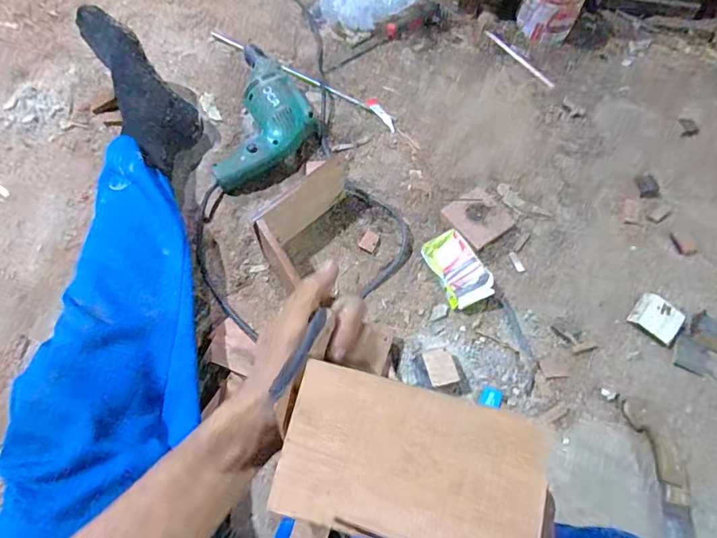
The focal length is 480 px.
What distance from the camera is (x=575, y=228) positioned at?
2.328 feet

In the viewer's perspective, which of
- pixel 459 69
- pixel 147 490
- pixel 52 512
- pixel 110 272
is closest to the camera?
pixel 147 490

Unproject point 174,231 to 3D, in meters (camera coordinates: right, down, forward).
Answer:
(-0.225, -0.046, 0.590)

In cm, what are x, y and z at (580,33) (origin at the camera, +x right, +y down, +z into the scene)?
(42.6, -45.2, 92.5)

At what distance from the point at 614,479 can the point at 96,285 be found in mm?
621

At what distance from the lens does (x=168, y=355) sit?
51.1 cm

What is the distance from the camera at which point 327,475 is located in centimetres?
25.8

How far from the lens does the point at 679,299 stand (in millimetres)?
651

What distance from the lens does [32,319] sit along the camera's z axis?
2.015 ft

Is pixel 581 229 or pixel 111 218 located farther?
pixel 581 229

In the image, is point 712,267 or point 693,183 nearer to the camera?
point 712,267

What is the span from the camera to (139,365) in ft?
1.61

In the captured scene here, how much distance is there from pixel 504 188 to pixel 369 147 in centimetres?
21.7

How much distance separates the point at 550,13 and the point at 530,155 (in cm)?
30.2

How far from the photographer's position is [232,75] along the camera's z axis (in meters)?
0.84

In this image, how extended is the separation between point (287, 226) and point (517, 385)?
363 mm

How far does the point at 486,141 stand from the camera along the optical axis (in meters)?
0.79

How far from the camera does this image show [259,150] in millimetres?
704

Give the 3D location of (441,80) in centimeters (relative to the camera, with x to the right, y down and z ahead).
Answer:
(14.7, -33.4, 85.6)

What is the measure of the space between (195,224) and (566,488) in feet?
1.88

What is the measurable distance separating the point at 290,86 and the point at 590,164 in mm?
490

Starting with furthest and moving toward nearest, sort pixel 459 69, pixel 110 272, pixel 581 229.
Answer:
1. pixel 459 69
2. pixel 581 229
3. pixel 110 272
